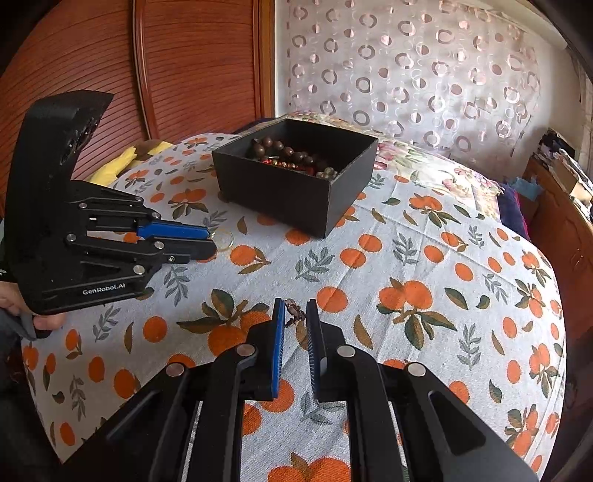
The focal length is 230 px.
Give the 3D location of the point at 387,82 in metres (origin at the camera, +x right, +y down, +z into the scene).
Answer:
(0.760, -1.387, 1.392)

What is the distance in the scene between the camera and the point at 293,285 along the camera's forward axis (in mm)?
162

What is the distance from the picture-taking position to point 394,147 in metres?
1.02

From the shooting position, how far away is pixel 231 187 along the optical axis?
0.696 ft

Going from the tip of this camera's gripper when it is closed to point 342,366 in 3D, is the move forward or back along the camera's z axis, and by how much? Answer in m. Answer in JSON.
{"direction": "back", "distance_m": 0.055}

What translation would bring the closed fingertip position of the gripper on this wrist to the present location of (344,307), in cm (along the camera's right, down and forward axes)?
(3.2, 0.2, 2.0)

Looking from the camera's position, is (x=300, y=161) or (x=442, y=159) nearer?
(x=300, y=161)

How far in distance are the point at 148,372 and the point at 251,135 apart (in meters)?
0.24

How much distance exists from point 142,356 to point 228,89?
4.007ft

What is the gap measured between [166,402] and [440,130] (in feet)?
7.03

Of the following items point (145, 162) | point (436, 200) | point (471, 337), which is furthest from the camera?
point (145, 162)

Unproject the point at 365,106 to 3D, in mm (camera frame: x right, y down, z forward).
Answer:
(616, -1262, 1646)

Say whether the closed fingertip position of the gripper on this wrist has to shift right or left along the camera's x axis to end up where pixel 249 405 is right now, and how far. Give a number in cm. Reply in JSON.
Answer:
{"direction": "left", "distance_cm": 2.7}

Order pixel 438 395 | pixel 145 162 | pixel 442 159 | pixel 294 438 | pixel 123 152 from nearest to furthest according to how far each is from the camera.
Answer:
1. pixel 438 395
2. pixel 294 438
3. pixel 145 162
4. pixel 123 152
5. pixel 442 159

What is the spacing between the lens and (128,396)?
97mm

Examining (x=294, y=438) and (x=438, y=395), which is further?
(x=294, y=438)

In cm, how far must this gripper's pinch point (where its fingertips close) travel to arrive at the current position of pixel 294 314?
1.7

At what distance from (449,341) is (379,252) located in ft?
0.31

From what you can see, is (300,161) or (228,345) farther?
(300,161)

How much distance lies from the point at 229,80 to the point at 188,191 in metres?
1.04

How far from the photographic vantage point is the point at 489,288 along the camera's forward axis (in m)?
0.15

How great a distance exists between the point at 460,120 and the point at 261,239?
2035 mm

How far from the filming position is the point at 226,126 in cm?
103.8

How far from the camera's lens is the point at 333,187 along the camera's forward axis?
154mm

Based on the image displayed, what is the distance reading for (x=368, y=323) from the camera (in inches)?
5.52

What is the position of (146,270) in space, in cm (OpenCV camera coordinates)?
(-8.6, 1.2, 11.1)

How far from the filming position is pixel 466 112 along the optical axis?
119.3cm
